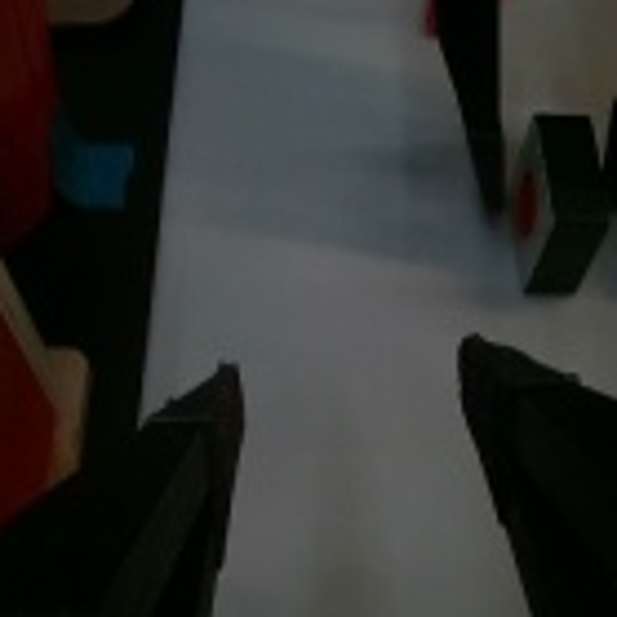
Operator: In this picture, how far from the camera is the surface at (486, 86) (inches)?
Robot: 8.3 inches
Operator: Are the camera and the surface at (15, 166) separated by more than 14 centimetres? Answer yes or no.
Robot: yes
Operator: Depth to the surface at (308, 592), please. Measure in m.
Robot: 0.210 metres
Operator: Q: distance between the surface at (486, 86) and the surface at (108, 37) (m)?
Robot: 0.170 metres
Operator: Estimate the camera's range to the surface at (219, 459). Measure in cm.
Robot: 12.6 centimetres
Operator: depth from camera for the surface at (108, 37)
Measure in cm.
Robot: 29.7 centimetres
